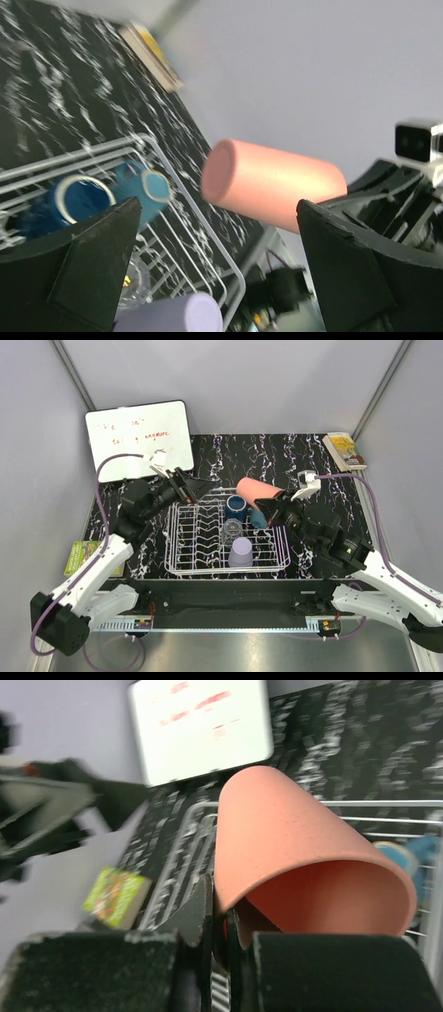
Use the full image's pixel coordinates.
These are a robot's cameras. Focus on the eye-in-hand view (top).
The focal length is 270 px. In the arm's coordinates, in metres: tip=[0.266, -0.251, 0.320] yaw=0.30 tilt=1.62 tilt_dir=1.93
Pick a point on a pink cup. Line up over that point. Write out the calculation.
Pink cup: pixel (273, 183)
Going straight down, the gripper lands at: (10, 318)
Offset right in the image ~ 0.074 m
Offset up in the image ~ 0.066 m
Image right, in the arm's axes = (cos(yaw), sin(yaw)) = (cos(0.30), sin(0.30)) = (0.955, 0.296)
Image up, in the arm's axes = (-sin(yaw), cos(yaw)) = (-0.296, 0.955)
Move = offset right * image right + offset up * image up = 0.074 * (0.955, 0.296) + 0.066 * (-0.296, 0.955) = (0.051, 0.085) m
New position = tip + move = (0.266, -0.251) + (0.051, 0.085) = (0.317, -0.166) m
Length of the move = sqrt(0.051**2 + 0.085**2) = 0.099 m
Already lined up (within 0.02 m)? 0.099 >= 0.02, so no
